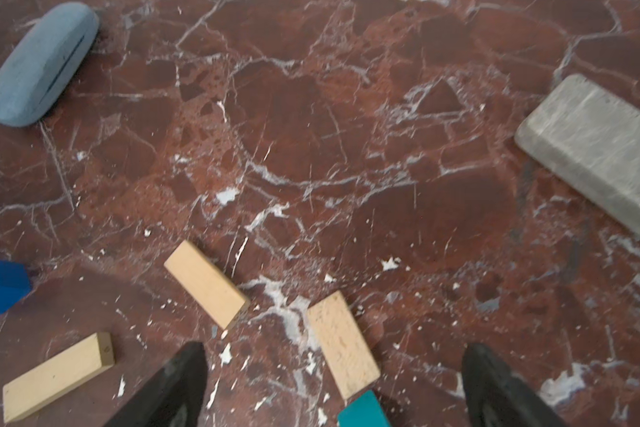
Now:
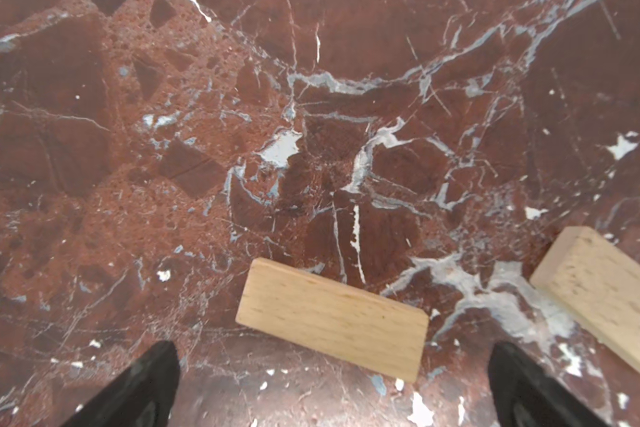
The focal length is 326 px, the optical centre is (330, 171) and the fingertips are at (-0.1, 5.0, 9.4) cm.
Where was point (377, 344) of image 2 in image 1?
[216, 303]
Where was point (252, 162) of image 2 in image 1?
[211, 196]
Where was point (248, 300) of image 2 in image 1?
[172, 258]
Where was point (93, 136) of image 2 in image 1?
[149, 155]
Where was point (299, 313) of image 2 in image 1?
[191, 273]
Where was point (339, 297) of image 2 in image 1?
[211, 273]
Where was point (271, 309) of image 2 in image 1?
[180, 266]
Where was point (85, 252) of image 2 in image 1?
[119, 207]
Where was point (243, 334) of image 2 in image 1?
[167, 277]
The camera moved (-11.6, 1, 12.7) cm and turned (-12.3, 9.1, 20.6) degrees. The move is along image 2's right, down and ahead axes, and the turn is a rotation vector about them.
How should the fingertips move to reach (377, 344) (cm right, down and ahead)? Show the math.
In image 1: (216, 303)
Lens distortion: small
With the camera's turn undone = (216, 303) rotated by (12.3, -9.1, -20.6) degrees = (208, 273)
Parallax in x = 208 - 377 = -169 px
Pixels from centre = 208 - 330 = -122 px
Depth = (focal length · move right - pixels from centre · move ahead) / parallax = (326 · (-11.6) - (-122) · 12.7) / (-169) = (-3781.6 - (-1549.4)) / (-169) = -2232.2 / (-169) = 13.2 cm
Right of the camera ≈ 1.9 cm
Down from the camera ≈ 6.5 cm
From the fingertips = (right, down, depth) - fingertips = (1.9, 6.5, 13.2) - (-0.1, 5.0, 9.4) = (2.0, 1.5, 3.8) cm
Between the fingers? no
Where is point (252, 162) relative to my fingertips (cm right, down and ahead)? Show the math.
In image 1: (211, 196)
Lens distortion: small
With the camera's turn undone = (211, 196) rotated by (12.3, -9.1, -20.6) degrees = (156, 179)
Parallax in x = 156 - 252 = -96 px
Pixels from centre = 156 - 330 = -174 px
Depth = (focal length · move right - pixels from centre · move ahead) / parallax = (326 · (-11.6) - (-174) · 12.7) / (-96) = (-3781.6 - (-2209.8)) / (-96) = -1571.8 / (-96) = 16.4 cm
Right of the camera = (x - centre x) · depth / focal length = (252 - 330) · 16.4 / 326 = -3.9 cm
Down from the camera = (y - centre y) · depth / focal length = (162 - 171) · 16.4 / 326 = -0.5 cm
From the fingertips = (right, down, depth) - fingertips = (-3.9, -0.5, 16.4) - (-0.1, 5.0, 9.4) = (-3.8, -5.5, 7.0) cm
Between the fingers? no
